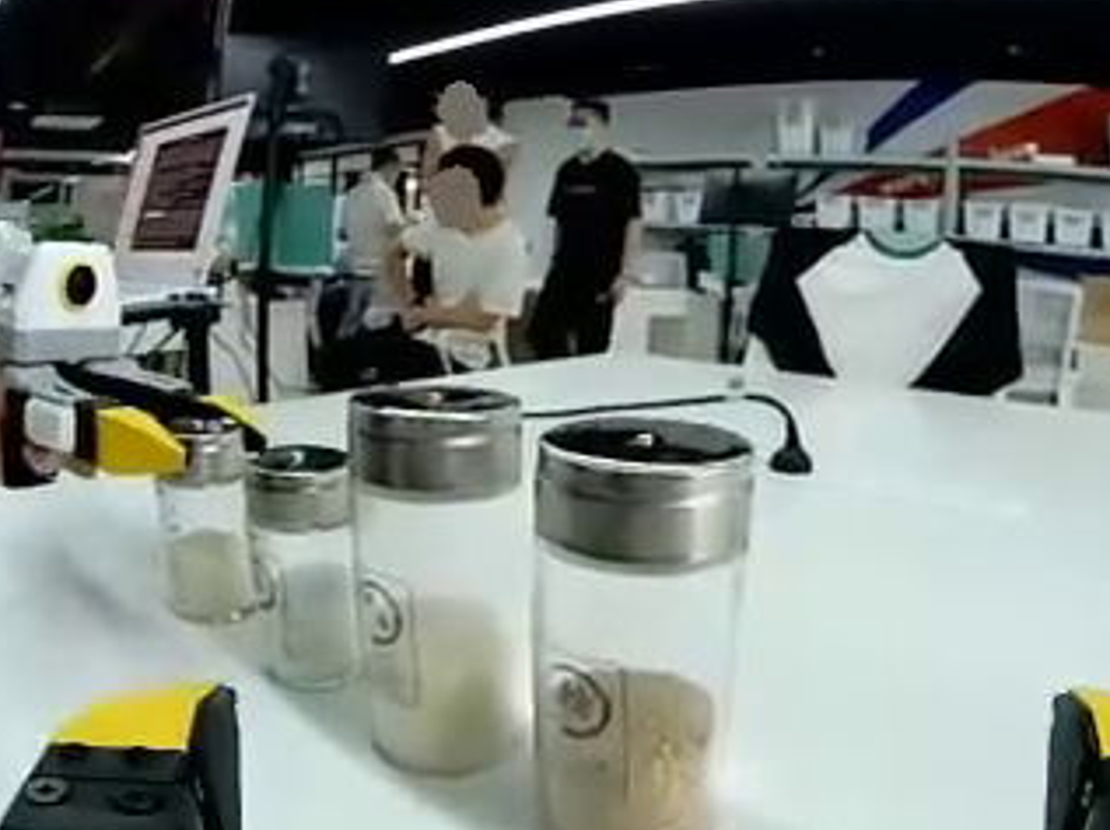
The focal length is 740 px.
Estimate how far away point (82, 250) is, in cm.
29.9
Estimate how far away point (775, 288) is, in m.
1.275
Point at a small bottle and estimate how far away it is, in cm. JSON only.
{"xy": [295, 488], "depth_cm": 23.6}
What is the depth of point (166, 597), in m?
0.297
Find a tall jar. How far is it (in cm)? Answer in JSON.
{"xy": [639, 499], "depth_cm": 15.6}
